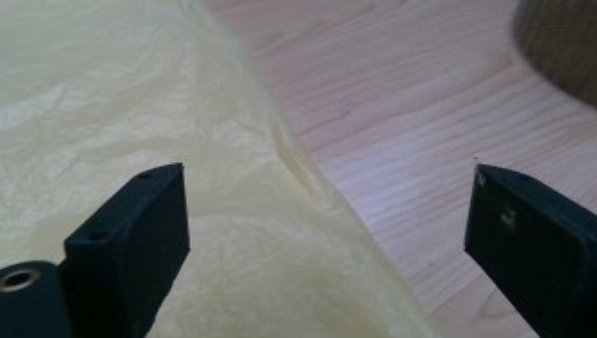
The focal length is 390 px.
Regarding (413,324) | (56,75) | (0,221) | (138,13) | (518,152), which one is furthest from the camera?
(138,13)

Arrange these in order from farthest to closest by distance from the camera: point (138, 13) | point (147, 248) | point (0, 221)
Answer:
1. point (138, 13)
2. point (0, 221)
3. point (147, 248)

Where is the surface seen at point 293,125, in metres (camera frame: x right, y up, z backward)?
(-0.003, 0.026, -0.232)

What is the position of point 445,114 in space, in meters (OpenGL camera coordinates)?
(0.089, 0.033, -0.240)

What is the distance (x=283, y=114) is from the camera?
0.24m

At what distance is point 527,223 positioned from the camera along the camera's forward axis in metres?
0.08

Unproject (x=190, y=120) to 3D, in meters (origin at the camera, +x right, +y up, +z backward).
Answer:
(-0.064, 0.029, -0.233)

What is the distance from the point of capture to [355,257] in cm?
18.1

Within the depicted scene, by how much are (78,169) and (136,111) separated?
1.96 inches

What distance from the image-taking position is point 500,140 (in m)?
0.23

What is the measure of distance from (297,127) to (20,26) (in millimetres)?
237

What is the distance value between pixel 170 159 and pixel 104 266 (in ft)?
0.50

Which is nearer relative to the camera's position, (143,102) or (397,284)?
(397,284)

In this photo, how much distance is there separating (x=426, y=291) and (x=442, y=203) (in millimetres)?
49

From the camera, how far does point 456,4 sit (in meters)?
0.32

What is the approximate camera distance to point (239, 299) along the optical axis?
167 mm

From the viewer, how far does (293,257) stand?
180 millimetres

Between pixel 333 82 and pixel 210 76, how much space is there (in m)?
0.08

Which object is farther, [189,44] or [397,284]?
[189,44]

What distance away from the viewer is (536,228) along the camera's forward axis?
7.7 cm

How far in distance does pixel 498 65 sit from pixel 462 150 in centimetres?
9.0

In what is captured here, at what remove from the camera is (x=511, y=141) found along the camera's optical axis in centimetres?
22.7
